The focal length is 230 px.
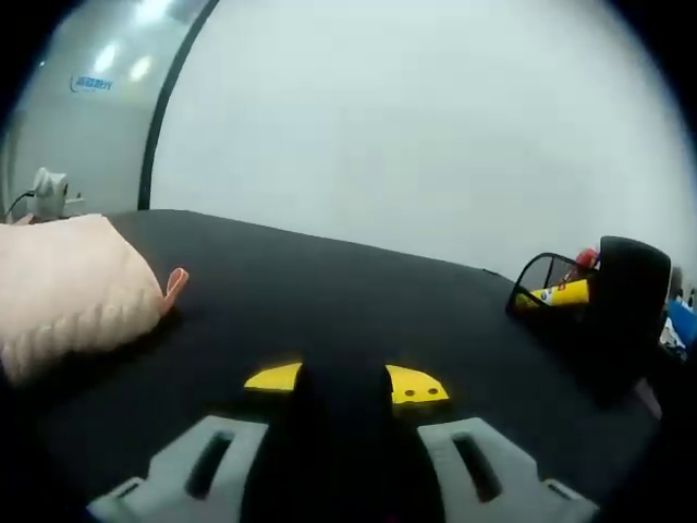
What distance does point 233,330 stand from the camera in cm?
15.0

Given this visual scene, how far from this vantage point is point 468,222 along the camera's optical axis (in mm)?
505

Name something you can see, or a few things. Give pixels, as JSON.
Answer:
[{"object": "black wire basket", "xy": [566, 289]}, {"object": "towel", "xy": [65, 289]}]

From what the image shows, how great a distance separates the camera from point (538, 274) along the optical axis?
0.479 metres

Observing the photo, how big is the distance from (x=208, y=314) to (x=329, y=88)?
62.4cm

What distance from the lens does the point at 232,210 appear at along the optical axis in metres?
0.641

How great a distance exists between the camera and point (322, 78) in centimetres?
49.6

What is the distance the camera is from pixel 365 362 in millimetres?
143

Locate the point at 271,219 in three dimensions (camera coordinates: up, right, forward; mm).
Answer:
(116, -215, 616)

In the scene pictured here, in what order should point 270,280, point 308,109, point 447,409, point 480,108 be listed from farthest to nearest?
point 308,109
point 480,108
point 270,280
point 447,409

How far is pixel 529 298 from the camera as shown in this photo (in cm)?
22.7

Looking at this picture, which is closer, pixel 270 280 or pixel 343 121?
pixel 270 280

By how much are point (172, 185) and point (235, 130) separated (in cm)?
38.1

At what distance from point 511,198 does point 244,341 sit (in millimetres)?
625

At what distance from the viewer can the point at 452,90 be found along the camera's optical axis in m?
0.432

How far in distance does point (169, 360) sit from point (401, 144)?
584mm

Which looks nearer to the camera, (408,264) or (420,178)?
(408,264)

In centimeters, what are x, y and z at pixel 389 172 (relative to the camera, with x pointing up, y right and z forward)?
(21.5, 10.1, 52.4)
